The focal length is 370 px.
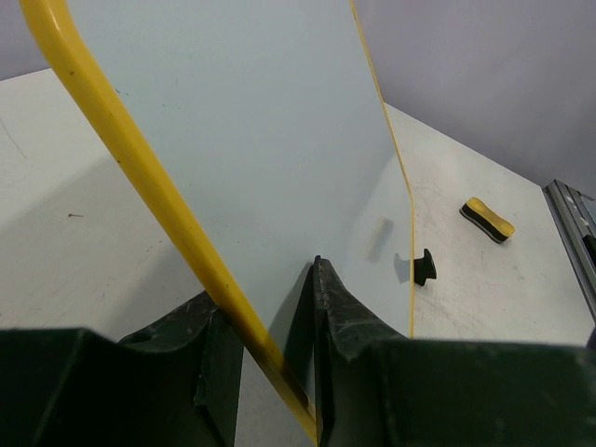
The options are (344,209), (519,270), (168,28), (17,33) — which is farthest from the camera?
(519,270)

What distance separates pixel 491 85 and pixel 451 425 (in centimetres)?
81.8

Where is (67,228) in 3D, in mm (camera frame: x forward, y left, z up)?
(260, 160, -1)

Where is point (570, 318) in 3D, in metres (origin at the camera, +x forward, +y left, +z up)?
(0.419, -0.324, -0.107)

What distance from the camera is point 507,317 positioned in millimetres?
379

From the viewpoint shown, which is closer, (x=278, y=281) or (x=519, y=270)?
(x=278, y=281)

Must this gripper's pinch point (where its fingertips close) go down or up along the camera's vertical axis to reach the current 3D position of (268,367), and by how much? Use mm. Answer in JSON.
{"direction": "down", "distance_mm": 25}

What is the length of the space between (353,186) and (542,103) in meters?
0.665

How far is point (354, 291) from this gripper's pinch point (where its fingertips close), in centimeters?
6.0

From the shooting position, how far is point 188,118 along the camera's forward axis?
101 millimetres

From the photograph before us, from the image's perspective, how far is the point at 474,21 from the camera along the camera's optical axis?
2.138 feet

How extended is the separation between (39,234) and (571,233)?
71.9 centimetres

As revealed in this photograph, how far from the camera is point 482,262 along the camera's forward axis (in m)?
0.430

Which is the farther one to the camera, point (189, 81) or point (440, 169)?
point (440, 169)

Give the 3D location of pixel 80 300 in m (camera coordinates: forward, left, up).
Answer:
(0.230, 0.134, -0.046)

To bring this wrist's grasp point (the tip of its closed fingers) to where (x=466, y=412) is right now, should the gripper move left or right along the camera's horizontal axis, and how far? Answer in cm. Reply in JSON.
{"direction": "right", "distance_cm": 2.0}

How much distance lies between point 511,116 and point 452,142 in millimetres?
175

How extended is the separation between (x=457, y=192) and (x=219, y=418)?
520mm

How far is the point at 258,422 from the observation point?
0.725 feet

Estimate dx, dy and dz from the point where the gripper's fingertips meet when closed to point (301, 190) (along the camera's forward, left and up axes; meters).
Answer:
(0.010, -0.010, 0.033)

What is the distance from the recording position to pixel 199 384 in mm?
69

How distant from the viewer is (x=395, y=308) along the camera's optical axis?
266mm

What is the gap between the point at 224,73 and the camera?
12.5cm

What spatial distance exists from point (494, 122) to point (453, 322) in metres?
0.555

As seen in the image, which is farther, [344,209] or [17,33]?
[17,33]

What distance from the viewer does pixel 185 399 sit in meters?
0.061

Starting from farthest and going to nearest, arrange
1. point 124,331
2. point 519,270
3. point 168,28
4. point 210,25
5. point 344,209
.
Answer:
point 519,270
point 124,331
point 344,209
point 210,25
point 168,28
